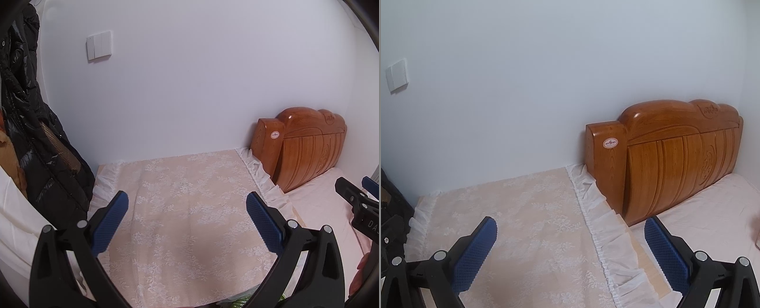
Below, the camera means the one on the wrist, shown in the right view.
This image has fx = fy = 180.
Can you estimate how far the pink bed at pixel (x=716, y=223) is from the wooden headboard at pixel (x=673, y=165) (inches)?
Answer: About 20.9 inches.
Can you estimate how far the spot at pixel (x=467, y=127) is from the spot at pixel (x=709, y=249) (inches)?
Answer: About 47.6 inches.
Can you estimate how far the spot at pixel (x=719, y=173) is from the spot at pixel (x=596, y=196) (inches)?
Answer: About 42.8 inches.
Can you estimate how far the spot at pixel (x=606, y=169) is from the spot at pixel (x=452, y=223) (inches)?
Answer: About 22.9 inches.
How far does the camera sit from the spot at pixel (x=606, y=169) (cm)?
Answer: About 64.4 centimetres.
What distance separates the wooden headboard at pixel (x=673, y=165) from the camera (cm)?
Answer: About 72.5 centimetres.
